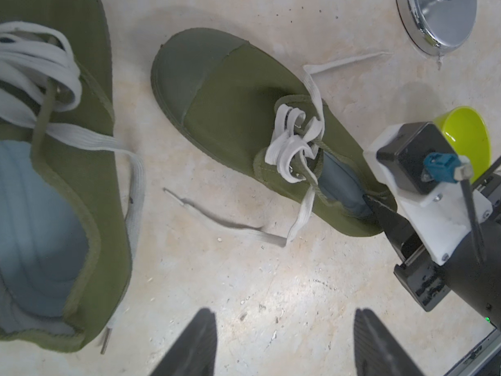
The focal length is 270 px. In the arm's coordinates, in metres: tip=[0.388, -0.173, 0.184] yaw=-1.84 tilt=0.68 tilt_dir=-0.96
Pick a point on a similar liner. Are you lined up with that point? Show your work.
Similar liner: at (32, 221)
Going straight down, the gripper lands at: (187, 227)
Offset right in the picture ≈ -0.102 m
Offset up in the picture ≈ 0.017 m
Picture right, in the arm's axes = (cos(yaw), sin(yaw)) = (cos(-1.84), sin(-1.84)) = (-0.266, -0.964)
Picture up, in the arm's axes = (-sin(yaw), cos(yaw)) = (0.964, -0.266)
Move = offset right × picture right + offset up × picture up = -0.102 × (-0.266, -0.964) + 0.017 × (0.964, -0.266) = (0.044, 0.094) m
Goal = tip + move = (0.388, -0.173) + (0.044, 0.094) = (0.432, -0.079) m
Length of the move = √(0.044² + 0.094²) = 0.104 m
Lined up (within 0.02 m)? 0.104 ≥ 0.02, so no
